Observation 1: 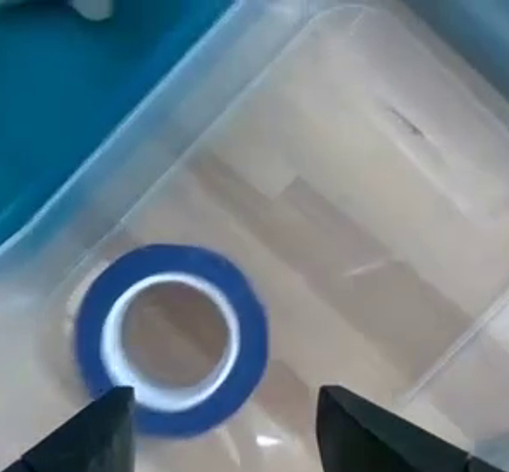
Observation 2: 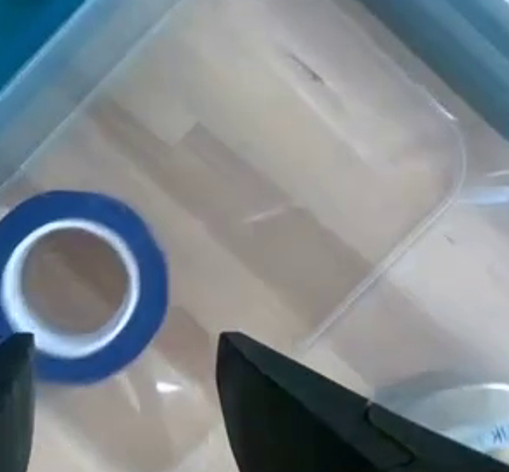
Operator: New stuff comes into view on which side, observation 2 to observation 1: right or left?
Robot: left
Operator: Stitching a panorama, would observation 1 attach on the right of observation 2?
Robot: no
